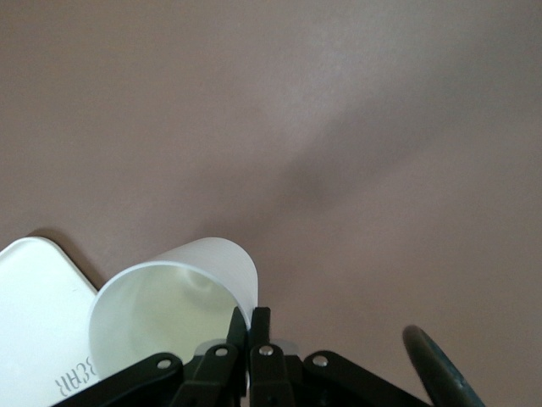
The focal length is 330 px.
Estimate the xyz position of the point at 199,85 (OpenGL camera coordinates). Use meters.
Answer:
(-0.071, 0.115, -0.314)

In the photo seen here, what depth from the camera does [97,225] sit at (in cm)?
34.2

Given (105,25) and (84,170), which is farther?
(84,170)

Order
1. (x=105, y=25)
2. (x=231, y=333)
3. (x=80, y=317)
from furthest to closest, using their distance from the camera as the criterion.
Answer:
(x=80, y=317), (x=105, y=25), (x=231, y=333)

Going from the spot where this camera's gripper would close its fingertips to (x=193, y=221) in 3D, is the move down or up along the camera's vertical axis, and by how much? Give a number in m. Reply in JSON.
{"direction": "up", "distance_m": 0.042}

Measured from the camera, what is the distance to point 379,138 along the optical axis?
32.0 centimetres

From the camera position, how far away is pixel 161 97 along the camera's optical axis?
1.039 ft

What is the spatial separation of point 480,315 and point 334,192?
211 millimetres

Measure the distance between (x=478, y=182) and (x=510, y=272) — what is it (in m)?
0.105

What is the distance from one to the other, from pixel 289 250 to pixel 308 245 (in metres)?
0.021

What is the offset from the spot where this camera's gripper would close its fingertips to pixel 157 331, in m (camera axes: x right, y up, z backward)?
(-0.056, -0.014, -0.025)

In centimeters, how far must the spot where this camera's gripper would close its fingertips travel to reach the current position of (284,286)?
18.9

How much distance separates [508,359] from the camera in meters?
0.360

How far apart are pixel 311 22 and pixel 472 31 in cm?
14.9

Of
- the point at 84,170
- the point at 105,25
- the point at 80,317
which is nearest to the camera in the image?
the point at 105,25

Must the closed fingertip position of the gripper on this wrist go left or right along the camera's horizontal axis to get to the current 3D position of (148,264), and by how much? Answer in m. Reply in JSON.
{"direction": "left", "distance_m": 0.045}

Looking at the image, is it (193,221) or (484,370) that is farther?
(484,370)

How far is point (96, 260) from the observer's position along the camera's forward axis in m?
0.349

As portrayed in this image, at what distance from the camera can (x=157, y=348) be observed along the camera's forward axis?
0.592 ft

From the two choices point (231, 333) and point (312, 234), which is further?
point (312, 234)

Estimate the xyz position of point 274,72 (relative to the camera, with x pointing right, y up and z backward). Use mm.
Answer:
(2, 126, -310)

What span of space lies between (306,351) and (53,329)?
0.928 ft

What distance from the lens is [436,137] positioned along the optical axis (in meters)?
0.318

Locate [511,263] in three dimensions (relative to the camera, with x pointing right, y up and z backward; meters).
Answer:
(0.250, -0.061, -0.340)

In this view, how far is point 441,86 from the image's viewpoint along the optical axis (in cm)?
31.0

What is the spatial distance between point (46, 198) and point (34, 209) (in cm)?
1.9

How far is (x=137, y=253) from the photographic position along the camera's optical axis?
347mm
